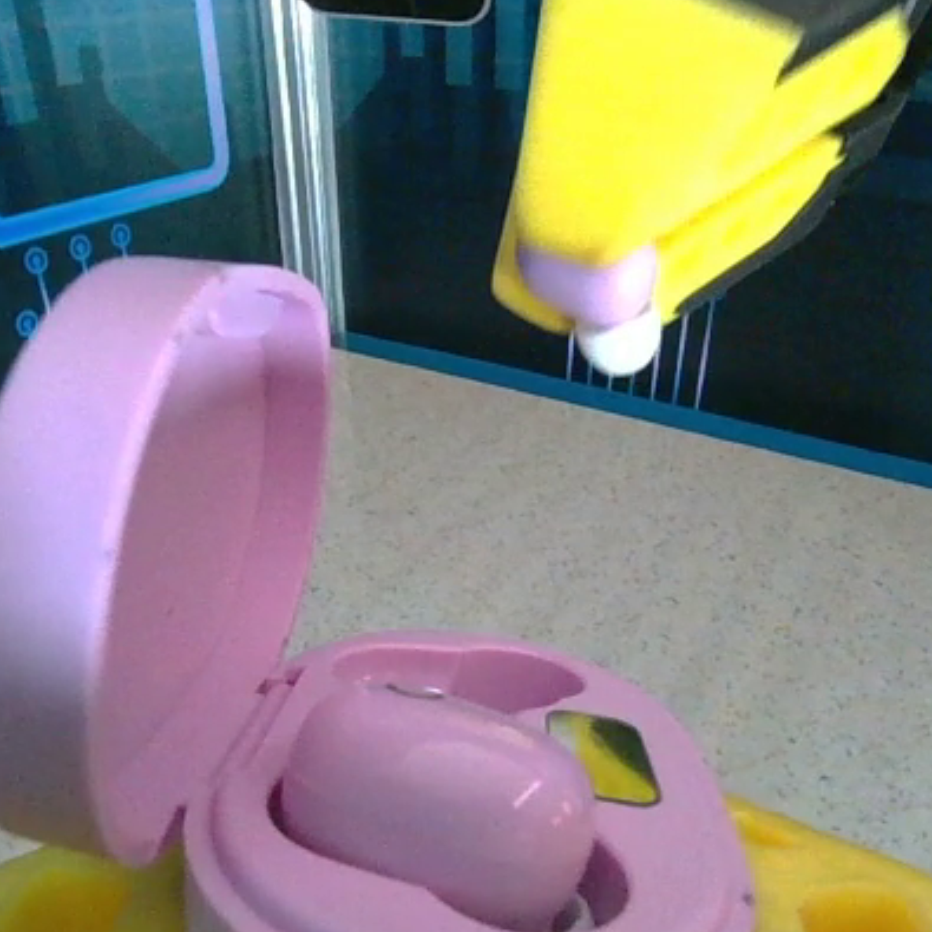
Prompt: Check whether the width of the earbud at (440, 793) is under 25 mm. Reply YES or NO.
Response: YES

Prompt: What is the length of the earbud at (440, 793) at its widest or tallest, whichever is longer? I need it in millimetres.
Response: 22

